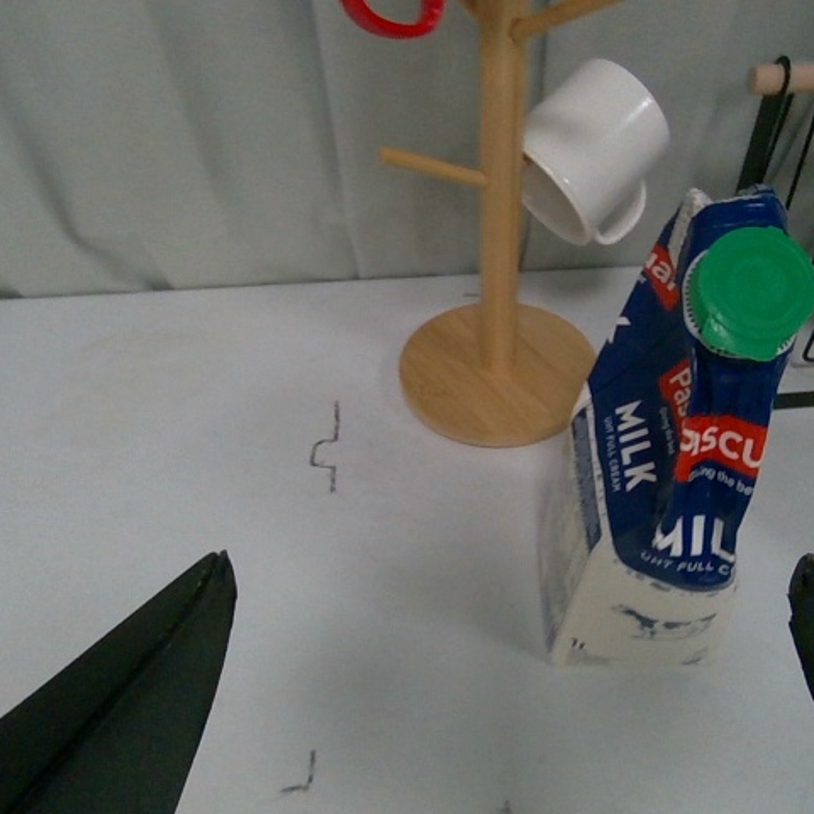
how wide would u say the green cap seen at (752, 287) is
Roughly is fine. Reply in plain English. -> Side to side, the width of the green cap seen at (752, 287) is about 0.03 m.
What's the camera's distance to the green cap seen at (752, 287)? Roughly is fine. Reply in plain English. -> In camera coordinates, the green cap seen at (752, 287) has a depth of 0.16 m.
The wooden mug tree seen at (496, 368) and the cup seen at (597, 134): which is further from the camera? Reply in plain English. -> Of the wooden mug tree seen at (496, 368) and the cup seen at (597, 134), the one with the larger depth is the wooden mug tree.
